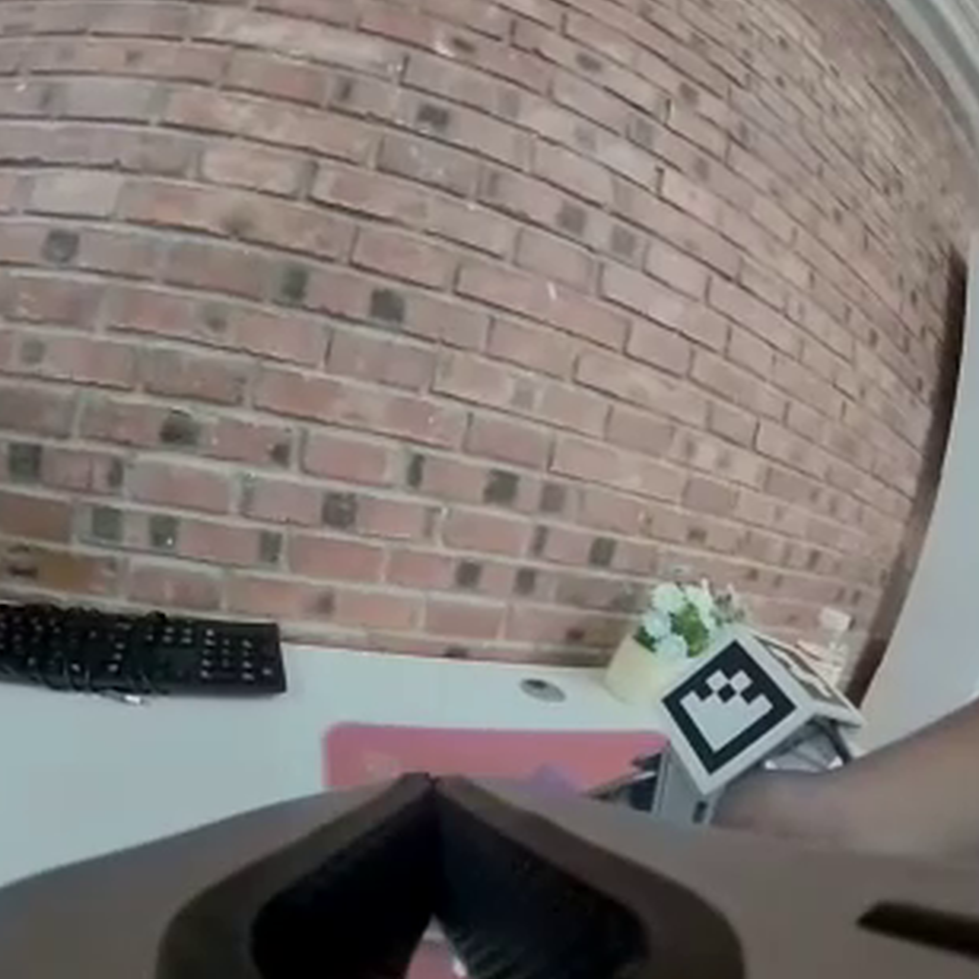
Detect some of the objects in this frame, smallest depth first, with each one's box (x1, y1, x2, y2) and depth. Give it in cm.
- white fiducial marker cube: [661, 629, 858, 795], 19.9 cm
- pink mat: [324, 722, 664, 791], 39.3 cm
- potted plant: [604, 582, 741, 702], 53.3 cm

